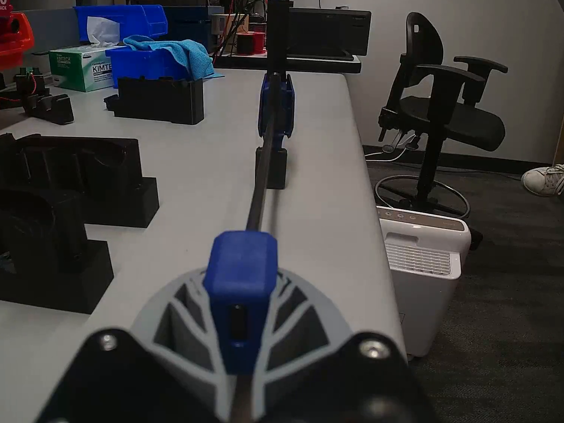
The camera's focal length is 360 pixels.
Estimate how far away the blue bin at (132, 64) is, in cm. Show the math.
Actual size ≈ 12.6 cm
Opposite edges: (111, 67), (175, 60)
Size in pixels = √((175 − 111)² + (67 − 60)²) = 64 px
Distance from the camera = focal length × actual size / size in pixels = 360 × 12.6 / 64 = 70.9 cm
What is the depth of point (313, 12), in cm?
108.6
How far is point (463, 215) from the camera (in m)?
1.750
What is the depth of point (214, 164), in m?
0.372
